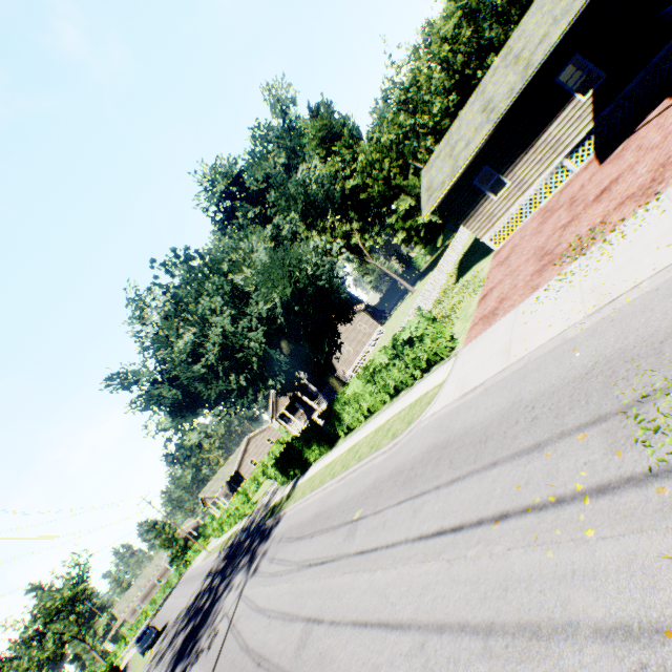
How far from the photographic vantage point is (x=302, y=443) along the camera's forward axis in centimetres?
2252

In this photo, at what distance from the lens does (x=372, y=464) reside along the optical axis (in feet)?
41.4

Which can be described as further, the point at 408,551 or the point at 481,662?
the point at 408,551

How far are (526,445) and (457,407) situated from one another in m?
3.53

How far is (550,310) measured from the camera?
8508 millimetres

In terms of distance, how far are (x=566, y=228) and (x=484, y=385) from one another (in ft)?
23.7

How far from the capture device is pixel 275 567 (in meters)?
14.3

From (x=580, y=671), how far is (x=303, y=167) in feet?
176

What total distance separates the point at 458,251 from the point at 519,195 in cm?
1609

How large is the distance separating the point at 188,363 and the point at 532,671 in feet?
48.3

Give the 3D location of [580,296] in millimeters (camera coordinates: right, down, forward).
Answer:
(5620, -906, 7734)

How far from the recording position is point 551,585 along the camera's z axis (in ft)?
13.0

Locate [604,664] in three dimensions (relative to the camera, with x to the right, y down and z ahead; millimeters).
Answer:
(2461, 3010, 3082)

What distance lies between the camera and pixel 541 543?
4449 millimetres

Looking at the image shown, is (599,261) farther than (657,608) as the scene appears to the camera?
Yes

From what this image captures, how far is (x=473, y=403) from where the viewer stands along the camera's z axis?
8828mm

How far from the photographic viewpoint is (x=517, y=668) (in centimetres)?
368

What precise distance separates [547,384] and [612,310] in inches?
73.1

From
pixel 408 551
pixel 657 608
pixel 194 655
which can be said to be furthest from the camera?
pixel 194 655

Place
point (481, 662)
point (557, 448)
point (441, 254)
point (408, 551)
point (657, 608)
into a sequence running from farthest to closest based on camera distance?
1. point (441, 254)
2. point (408, 551)
3. point (557, 448)
4. point (481, 662)
5. point (657, 608)

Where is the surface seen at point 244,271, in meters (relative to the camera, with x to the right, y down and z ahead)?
(-5.34, -3.76, 19.55)

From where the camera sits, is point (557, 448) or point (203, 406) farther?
point (203, 406)

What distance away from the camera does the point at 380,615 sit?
624 centimetres
